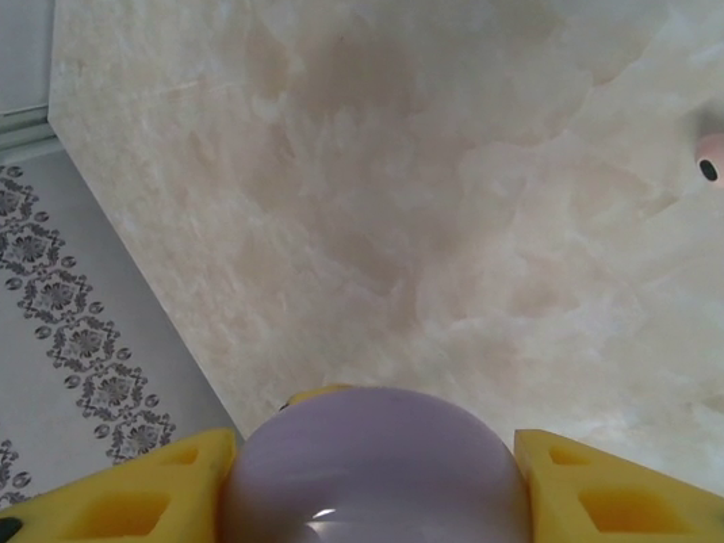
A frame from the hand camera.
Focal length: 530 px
Can you tell how far the light purple charging case at [372, 497] is from the camera? Reply in plain English.
=> 2.8 inches.
the camera and point [504, 45] less than 10 inches apart?
=> yes
Checking: how far is the light purple charging case at [372, 497] from point [485, 512]? Reply in plain English.
=> My estimate is 0.6 inches.
Please compare point [58, 354] and point [408, 511] and say which is nearer to the camera. Reply in plain English.
=> Point [408, 511] is nearer the lens.
Compute the depth of point [485, 512] in camera coordinates. Reply in plain English.
=> Close to 2.9 inches.
